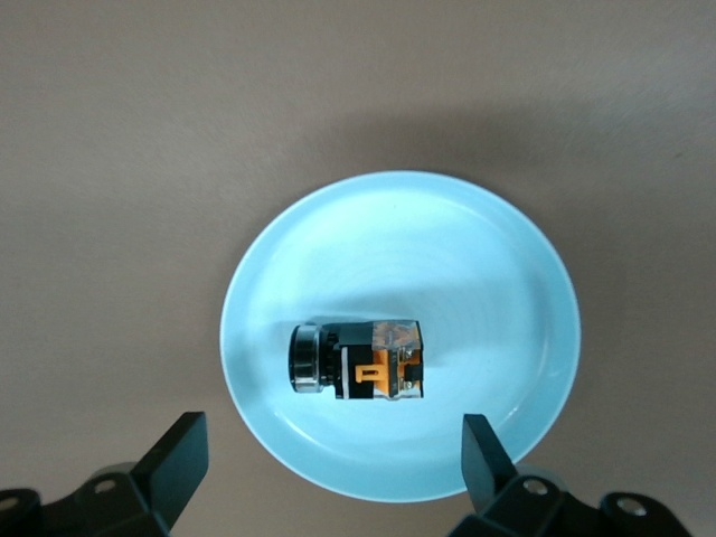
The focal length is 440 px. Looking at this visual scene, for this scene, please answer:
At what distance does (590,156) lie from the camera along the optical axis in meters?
0.215

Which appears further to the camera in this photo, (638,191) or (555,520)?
(638,191)

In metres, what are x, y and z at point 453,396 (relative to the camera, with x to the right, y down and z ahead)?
(0.052, 0.070, 0.245)

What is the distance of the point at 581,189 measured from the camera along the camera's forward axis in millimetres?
220

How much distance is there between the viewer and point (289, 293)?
228 mm

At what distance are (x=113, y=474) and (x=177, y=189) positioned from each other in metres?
0.153

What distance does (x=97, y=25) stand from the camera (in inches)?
8.09

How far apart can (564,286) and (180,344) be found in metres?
0.209

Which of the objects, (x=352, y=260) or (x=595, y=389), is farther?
(x=595, y=389)

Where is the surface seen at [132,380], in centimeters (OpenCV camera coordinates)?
(-13.5, 6.3, 25.3)

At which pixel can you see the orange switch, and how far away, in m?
[360,360], 0.207 m

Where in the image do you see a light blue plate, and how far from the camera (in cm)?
[403, 246], 21.9 cm

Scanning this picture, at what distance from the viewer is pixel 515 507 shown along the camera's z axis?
0.318 feet

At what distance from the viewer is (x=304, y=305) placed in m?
0.231

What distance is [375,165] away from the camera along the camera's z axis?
219 mm

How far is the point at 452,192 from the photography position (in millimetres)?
204

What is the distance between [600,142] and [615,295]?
8.2 cm

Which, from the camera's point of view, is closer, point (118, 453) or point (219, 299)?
point (219, 299)

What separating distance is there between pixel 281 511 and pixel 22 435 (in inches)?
6.52
